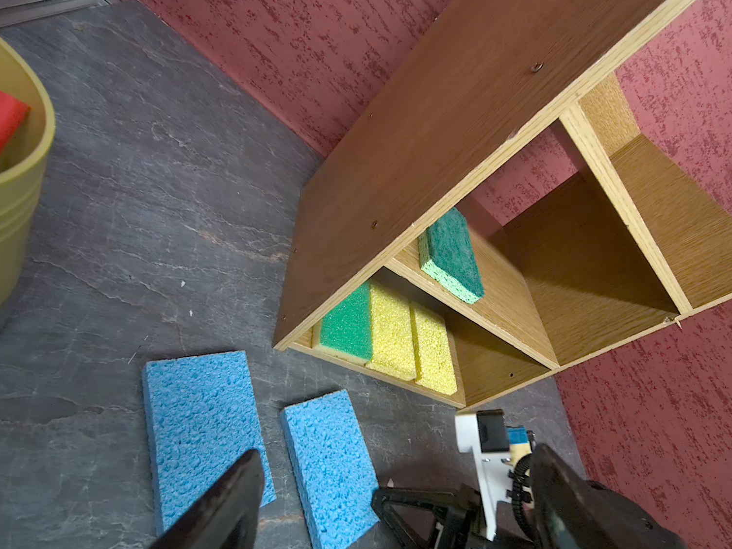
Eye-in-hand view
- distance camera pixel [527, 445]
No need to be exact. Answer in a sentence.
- Pixel [527, 445] sits 27 cm from the camera.
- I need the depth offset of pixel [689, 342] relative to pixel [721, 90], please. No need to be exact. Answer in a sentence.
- Seen from the camera, pixel [689, 342] lies further off than pixel [721, 90] by about 20 cm.
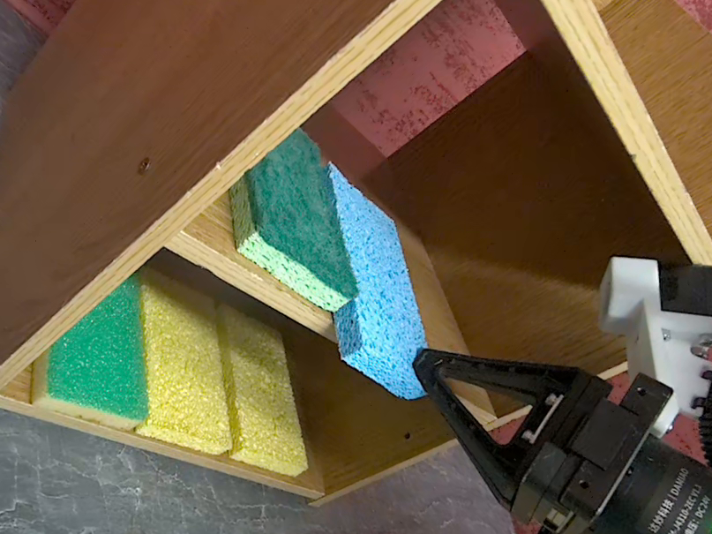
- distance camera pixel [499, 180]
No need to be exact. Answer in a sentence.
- Pixel [499, 180] sits 52 cm from the camera.
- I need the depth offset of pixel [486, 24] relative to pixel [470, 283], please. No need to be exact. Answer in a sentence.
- Seen from the camera, pixel [486, 24] lies further off than pixel [470, 283] by about 15 cm.
